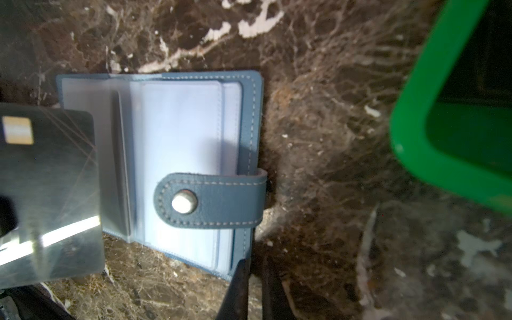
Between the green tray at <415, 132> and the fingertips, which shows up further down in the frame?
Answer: The fingertips.
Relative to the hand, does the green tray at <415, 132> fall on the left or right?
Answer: Right.
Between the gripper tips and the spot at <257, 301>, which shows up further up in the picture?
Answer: The gripper tips.
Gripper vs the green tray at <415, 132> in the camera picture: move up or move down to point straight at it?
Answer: Up.
